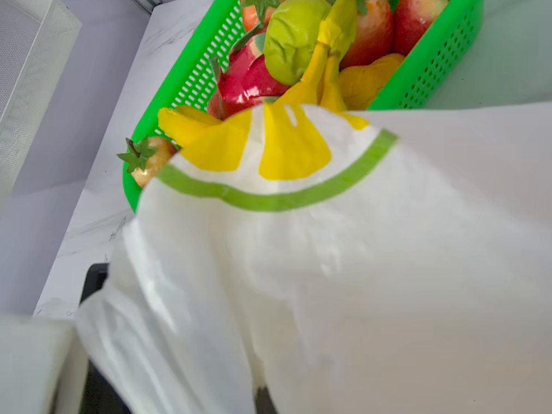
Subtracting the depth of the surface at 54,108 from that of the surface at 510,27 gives -336 mm.
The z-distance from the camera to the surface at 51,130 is 652 mm.
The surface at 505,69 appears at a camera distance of 308 mm.
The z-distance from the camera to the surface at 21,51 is 535 mm.
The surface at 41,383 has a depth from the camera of 60 mm.
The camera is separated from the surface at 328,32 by 267 mm.
